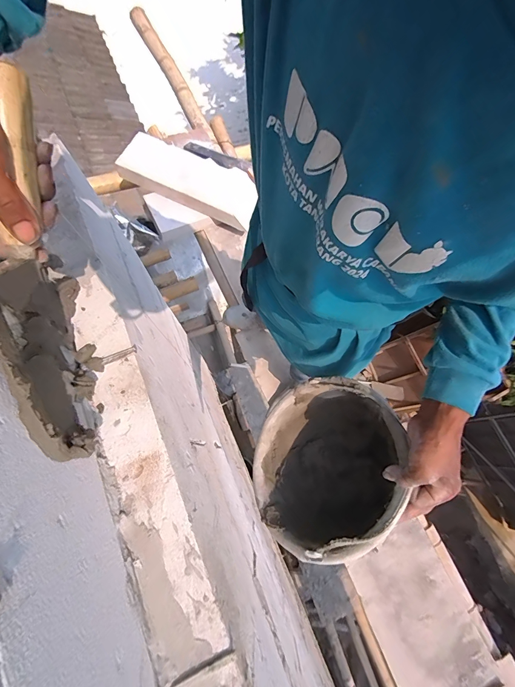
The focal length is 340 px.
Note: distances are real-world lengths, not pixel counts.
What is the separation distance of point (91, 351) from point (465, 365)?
18.64 inches

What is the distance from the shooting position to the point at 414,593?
1.138 meters

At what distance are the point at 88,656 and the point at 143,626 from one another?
0.117 metres

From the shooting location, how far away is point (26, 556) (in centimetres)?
25.2

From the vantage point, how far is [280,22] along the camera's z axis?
209 mm

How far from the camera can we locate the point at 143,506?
42.1 centimetres

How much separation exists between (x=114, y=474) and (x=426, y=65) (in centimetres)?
47.8

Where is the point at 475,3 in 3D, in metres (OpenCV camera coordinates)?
(0.083, -0.129, 0.129)

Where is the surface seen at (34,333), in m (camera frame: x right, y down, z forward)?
(-0.256, -0.011, 0.390)

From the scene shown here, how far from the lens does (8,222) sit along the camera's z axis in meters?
0.253

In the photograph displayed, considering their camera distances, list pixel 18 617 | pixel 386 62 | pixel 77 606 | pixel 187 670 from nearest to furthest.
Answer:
1. pixel 386 62
2. pixel 18 617
3. pixel 77 606
4. pixel 187 670

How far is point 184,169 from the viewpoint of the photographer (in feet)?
4.587

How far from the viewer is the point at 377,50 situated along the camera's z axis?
0.161m

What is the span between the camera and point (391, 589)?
116.3 centimetres

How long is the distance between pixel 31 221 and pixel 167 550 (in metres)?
0.377

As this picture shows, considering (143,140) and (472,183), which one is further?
(143,140)

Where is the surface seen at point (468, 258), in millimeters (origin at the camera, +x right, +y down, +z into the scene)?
(138, -55, 221)

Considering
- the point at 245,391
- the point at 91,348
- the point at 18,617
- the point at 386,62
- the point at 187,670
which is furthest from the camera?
the point at 245,391

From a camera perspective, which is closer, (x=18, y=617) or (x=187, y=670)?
(x=18, y=617)

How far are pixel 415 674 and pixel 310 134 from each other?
150.9cm

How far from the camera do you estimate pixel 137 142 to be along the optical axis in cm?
135.8

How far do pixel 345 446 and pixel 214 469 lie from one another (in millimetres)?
340
